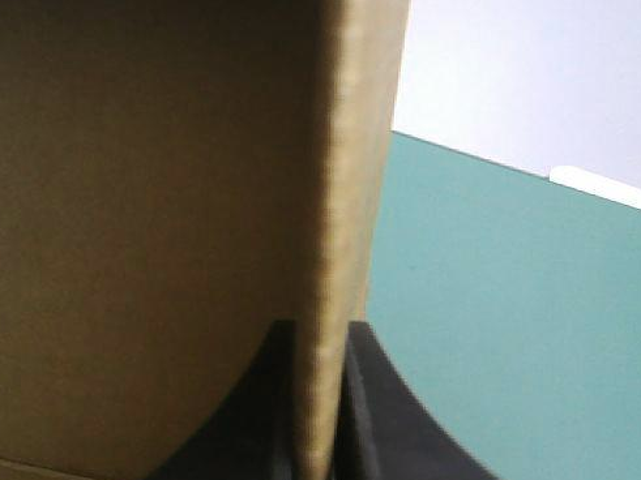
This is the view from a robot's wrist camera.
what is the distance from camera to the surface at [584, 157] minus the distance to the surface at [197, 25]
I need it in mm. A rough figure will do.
around 498 millimeters
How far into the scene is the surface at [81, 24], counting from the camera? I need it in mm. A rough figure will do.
around 153 millimeters
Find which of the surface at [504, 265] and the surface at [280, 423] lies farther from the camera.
the surface at [504, 265]
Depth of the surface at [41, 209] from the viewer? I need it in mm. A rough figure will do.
around 169 millimeters
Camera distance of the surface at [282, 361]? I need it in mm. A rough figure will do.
around 102 millimeters
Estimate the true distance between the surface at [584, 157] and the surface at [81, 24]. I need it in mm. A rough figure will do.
around 591 millimeters
